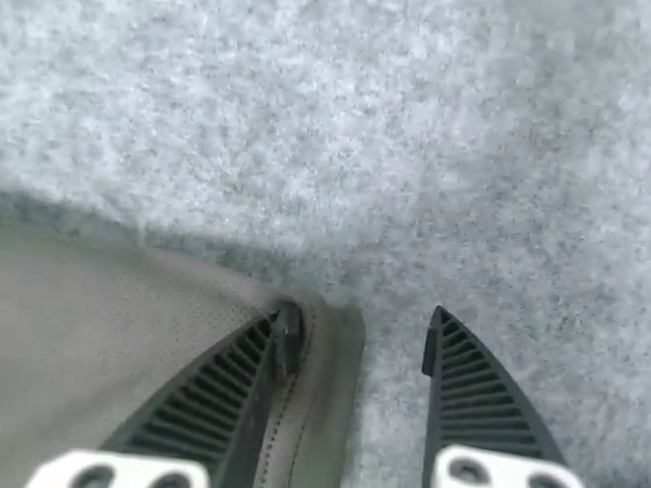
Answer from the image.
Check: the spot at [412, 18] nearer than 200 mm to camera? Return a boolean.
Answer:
True
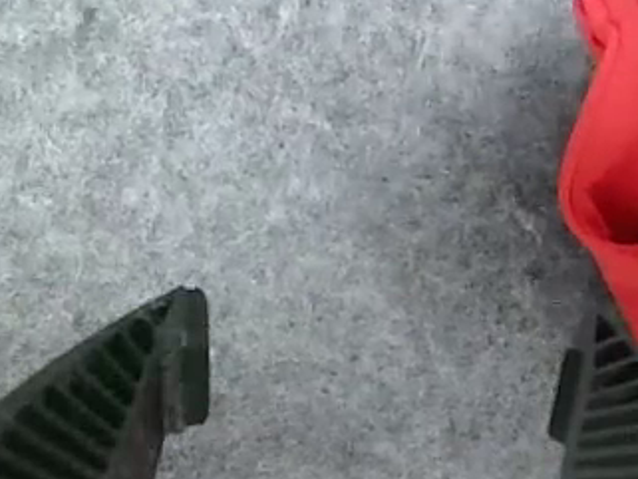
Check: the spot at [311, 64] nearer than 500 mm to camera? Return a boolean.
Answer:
True
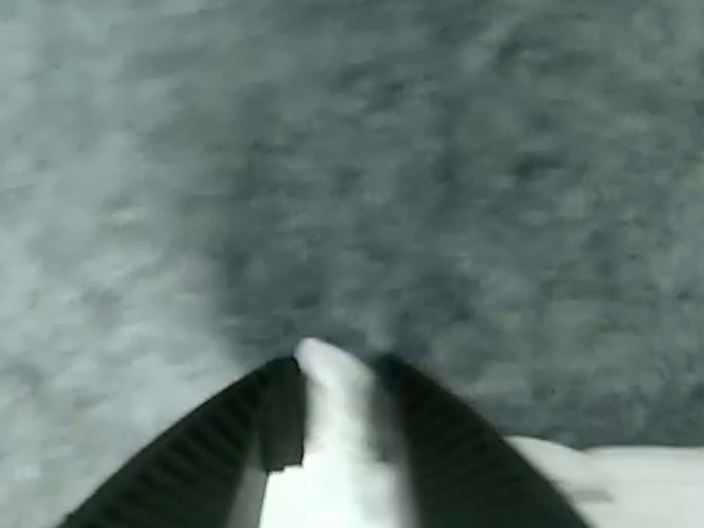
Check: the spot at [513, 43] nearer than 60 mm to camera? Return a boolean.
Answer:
False
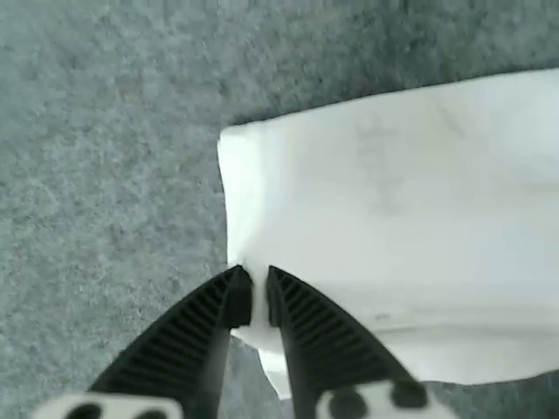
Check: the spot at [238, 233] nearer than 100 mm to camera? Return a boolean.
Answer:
False
